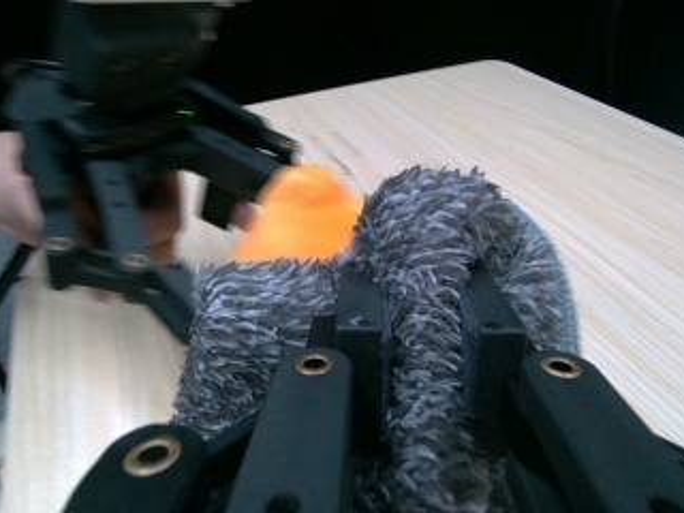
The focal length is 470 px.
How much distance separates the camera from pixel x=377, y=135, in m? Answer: 0.481 m
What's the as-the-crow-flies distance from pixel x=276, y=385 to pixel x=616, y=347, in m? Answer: 0.261 m
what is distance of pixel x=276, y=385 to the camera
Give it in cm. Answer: 6.5 cm
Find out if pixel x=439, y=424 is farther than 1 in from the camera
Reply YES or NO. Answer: YES
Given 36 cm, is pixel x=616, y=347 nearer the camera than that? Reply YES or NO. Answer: YES
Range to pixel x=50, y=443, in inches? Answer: 9.0 in
